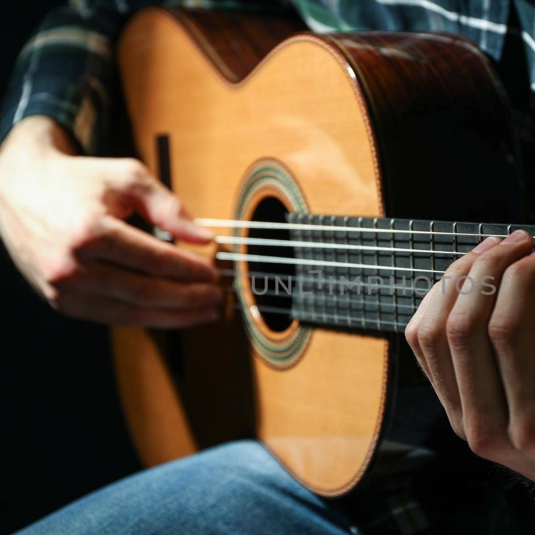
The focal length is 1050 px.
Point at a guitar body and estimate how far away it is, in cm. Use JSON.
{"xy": [309, 161], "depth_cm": 73.6}
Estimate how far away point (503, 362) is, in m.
0.545
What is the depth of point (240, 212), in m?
0.835
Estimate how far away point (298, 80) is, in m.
0.750
